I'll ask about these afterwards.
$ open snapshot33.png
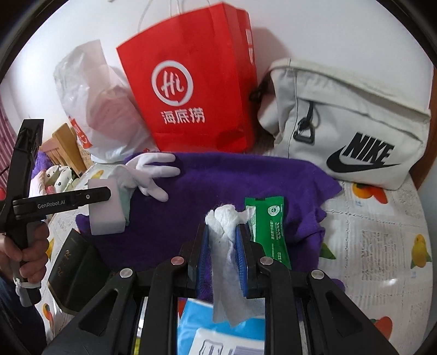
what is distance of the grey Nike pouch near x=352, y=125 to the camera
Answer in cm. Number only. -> 17
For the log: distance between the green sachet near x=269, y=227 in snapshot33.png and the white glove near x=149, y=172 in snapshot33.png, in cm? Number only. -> 21
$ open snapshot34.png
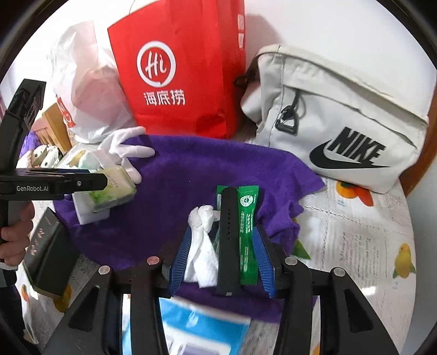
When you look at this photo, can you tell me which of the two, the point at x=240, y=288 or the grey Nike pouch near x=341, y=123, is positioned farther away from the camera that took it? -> grey Nike pouch near x=341, y=123
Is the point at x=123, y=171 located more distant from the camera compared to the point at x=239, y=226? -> Yes
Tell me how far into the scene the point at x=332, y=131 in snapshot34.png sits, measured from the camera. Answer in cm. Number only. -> 18
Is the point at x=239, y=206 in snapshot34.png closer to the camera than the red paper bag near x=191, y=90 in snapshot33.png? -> Yes
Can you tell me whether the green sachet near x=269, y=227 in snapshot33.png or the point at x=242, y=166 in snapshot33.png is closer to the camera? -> green sachet near x=269, y=227 in snapshot33.png
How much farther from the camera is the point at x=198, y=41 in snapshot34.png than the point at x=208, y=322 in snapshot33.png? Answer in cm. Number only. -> 7
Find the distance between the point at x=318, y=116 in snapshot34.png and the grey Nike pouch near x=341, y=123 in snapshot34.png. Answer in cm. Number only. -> 3
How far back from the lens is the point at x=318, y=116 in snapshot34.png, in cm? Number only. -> 18
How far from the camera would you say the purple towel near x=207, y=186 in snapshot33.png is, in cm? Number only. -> 27
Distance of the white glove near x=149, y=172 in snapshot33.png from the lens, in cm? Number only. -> 27
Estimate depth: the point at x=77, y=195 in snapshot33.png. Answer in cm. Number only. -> 14
